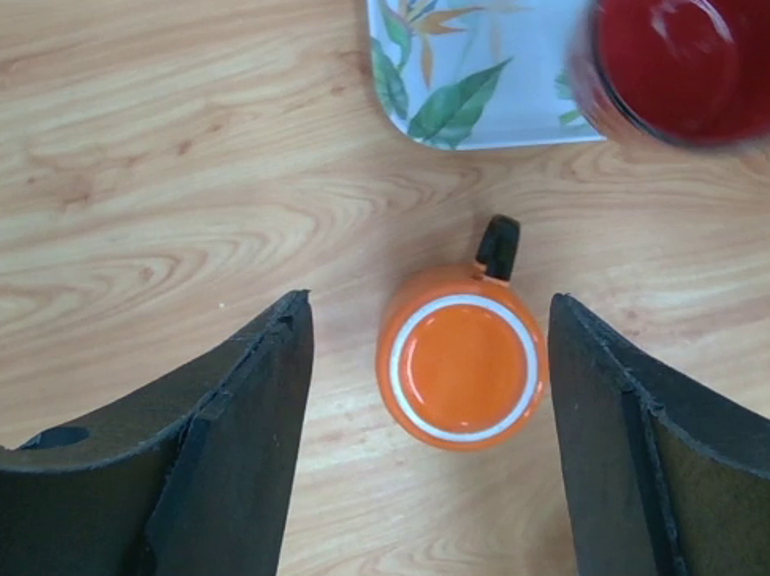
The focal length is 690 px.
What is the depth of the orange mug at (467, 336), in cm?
32.6
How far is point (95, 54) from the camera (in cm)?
40.2
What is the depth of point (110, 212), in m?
0.401
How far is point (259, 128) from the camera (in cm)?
40.5
